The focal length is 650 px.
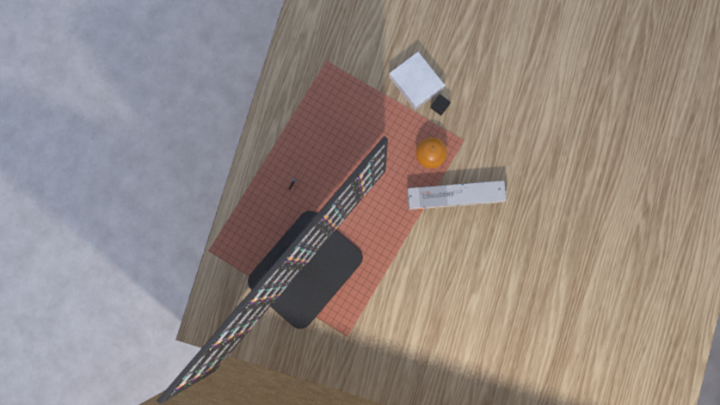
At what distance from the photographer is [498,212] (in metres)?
1.424

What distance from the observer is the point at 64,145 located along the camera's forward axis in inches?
87.72

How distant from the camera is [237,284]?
1423 millimetres

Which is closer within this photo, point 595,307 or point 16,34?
point 595,307

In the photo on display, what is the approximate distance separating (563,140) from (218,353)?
2.826ft

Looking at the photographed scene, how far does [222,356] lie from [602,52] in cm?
104.3

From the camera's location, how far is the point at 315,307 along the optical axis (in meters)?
1.401

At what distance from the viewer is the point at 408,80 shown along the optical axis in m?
1.428

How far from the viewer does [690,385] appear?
1.373 m

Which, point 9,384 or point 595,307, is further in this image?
point 9,384

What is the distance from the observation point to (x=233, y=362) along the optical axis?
2.027 metres

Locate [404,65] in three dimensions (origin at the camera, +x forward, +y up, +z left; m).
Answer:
(1.432, 0.301, -0.098)

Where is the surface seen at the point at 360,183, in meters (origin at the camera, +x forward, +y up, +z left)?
(1.115, 0.032, -0.001)

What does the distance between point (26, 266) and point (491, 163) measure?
1.631 metres

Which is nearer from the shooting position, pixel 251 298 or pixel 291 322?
pixel 251 298

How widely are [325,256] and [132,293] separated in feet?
3.399

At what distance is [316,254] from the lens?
141.3 cm
